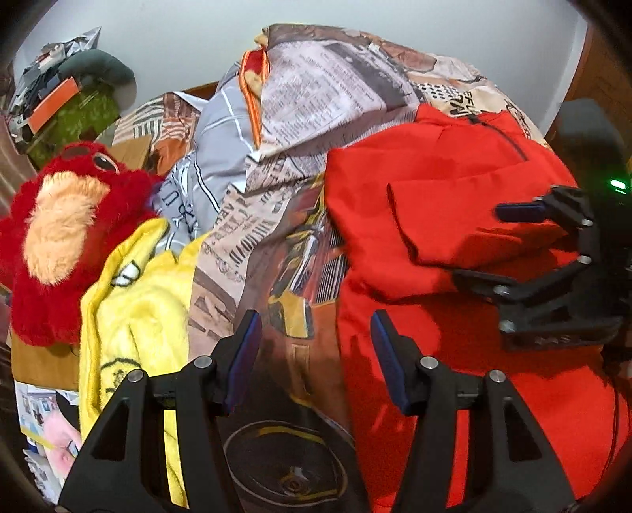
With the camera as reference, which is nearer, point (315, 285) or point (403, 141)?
point (315, 285)

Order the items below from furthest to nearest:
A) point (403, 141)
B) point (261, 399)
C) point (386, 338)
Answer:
point (403, 141)
point (261, 399)
point (386, 338)

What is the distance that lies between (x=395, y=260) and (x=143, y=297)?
0.668 ft

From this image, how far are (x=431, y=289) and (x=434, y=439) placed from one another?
0.14m

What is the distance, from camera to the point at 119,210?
0.717ft

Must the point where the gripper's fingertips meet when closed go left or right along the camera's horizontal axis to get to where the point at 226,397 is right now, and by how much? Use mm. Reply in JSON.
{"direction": "left", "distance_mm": 29}

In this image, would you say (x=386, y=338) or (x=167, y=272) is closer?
(x=386, y=338)

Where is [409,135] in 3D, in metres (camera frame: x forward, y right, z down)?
(0.252, 0.113, -0.145)

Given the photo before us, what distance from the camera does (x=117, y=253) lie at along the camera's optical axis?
0.659ft

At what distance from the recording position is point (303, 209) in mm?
268

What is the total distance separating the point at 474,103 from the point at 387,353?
1.658 ft

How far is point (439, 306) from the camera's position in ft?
0.54

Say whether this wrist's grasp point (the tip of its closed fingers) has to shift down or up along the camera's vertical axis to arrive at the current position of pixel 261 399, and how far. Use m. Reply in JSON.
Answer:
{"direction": "down", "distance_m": 0.060}

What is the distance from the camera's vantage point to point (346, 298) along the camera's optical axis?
0.616 feet

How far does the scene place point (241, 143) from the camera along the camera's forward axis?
26.8cm

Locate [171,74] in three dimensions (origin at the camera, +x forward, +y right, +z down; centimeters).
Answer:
(81.3, -74.6, -92.9)

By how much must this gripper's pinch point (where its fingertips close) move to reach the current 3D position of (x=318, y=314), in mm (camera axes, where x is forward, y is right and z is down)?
(76, 2, 17)

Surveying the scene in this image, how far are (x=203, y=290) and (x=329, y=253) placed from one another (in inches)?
4.86

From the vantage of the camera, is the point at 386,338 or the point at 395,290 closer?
the point at 386,338

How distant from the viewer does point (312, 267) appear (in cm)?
23.2

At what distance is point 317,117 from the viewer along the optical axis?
0.28 metres

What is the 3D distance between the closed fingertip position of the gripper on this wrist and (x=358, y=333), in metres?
0.06

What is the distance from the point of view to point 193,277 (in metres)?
0.18

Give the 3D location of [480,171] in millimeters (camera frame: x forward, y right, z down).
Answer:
(230, 198, -101)

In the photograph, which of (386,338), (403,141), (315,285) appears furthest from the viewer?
(403,141)

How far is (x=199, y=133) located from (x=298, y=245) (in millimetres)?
203

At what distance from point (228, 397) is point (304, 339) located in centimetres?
13.3
